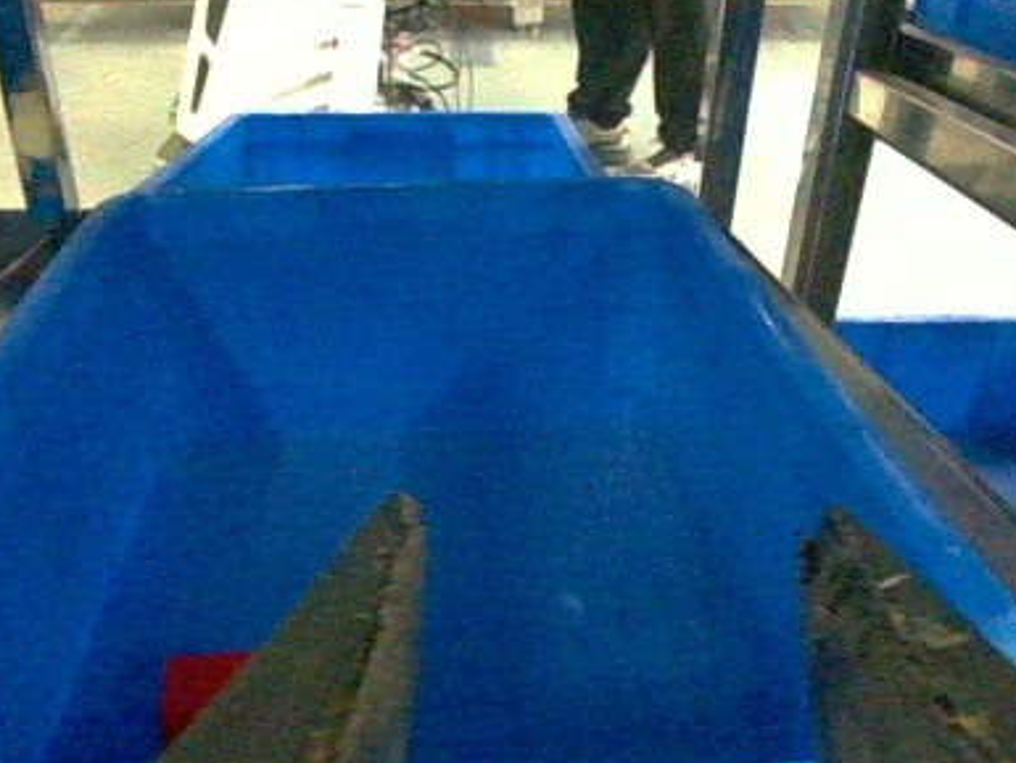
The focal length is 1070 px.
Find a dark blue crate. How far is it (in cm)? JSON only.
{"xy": [328, 149], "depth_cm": 105.9}
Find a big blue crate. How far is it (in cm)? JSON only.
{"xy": [621, 442], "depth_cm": 65.6}
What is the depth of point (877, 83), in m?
0.941
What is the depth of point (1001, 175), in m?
0.750
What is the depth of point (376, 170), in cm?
107.7
